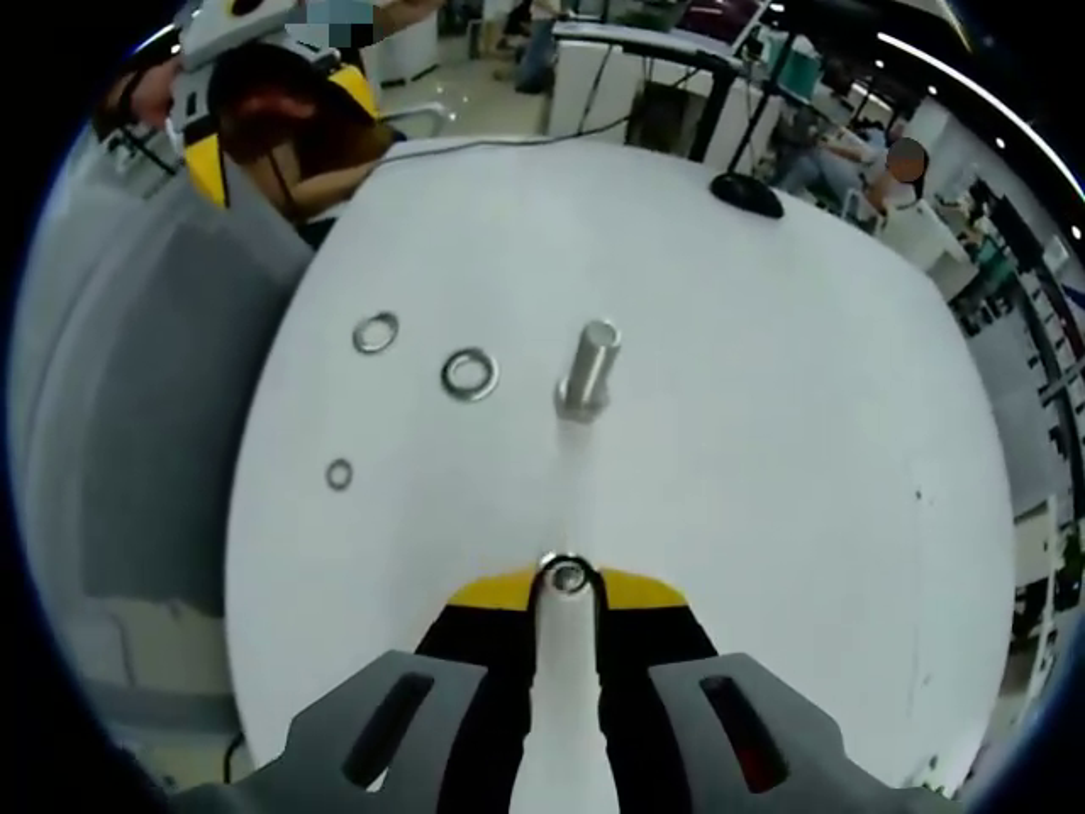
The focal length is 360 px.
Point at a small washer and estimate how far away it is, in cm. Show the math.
Position in the image: (472, 355)
Opposite edges: (441, 374), (497, 374)
Size in pixels = 497 - 441 = 56 px
Actual size ≈ 3.6 cm
Depth = focal length · actual size / size in pixels = 360 · 3.6 / 56 = 23.1 cm
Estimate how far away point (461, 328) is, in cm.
23.4
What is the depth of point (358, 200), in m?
0.30
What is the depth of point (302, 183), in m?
0.38
